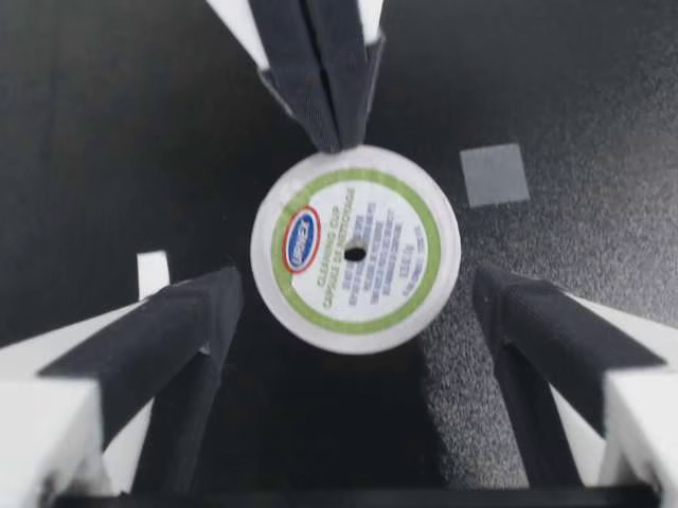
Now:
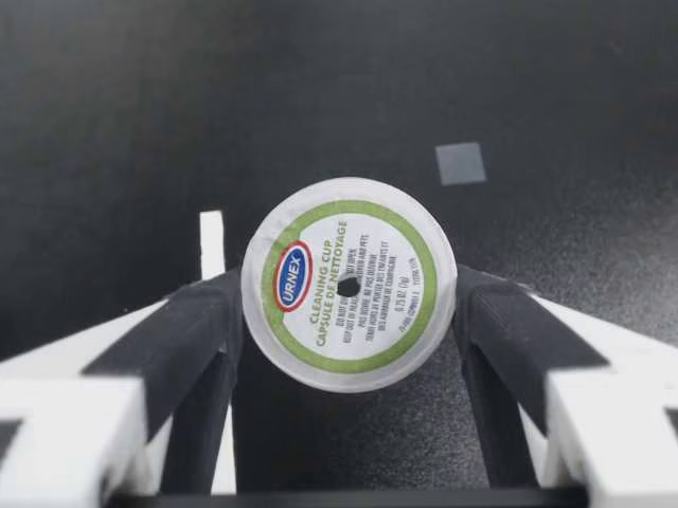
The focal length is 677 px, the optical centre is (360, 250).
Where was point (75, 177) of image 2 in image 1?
out of view
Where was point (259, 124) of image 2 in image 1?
[216, 124]
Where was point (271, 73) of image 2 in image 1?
[232, 50]
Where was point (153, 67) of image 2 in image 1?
[68, 45]
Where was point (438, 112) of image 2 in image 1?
[462, 102]
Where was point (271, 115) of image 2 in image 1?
[233, 112]
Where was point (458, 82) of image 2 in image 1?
[489, 56]
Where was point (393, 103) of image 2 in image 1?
[400, 89]
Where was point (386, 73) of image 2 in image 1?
[389, 46]
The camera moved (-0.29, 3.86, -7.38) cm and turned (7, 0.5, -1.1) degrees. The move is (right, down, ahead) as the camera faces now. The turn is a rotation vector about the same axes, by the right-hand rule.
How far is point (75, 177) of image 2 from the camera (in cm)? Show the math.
Same point in image 1: out of view, so can't triangulate
Estimated depth ≈ 27.2 cm
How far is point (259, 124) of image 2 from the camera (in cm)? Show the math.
Same point in image 1: (216, 124)
Lens distortion: small
Corrected for the turn = (216, 124) rotated by (-7, -0.5, 1.1) degrees = (214, 205)
Parallax in y = 205 - 124 = 81 px
Pixels from centre = 205 - 250 = -45 px
Depth = (focal length × move down - pixels from centre × move ahead) / parallax = (677 × 3.86 - (-45) × (-7.38)) / 81 = (2613.22 - 332.1) / 81 = 2281.12 / 81 = 28.2 cm
